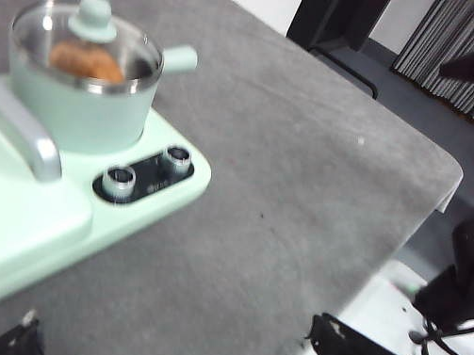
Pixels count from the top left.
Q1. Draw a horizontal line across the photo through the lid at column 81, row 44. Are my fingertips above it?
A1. No.

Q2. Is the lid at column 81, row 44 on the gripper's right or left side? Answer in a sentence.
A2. That's left.

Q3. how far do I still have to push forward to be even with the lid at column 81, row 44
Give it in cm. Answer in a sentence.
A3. The lid at column 81, row 44 is 36.0 cm ahead.

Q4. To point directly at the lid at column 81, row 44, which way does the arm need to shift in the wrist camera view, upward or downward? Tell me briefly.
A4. Up, in the camera frame.

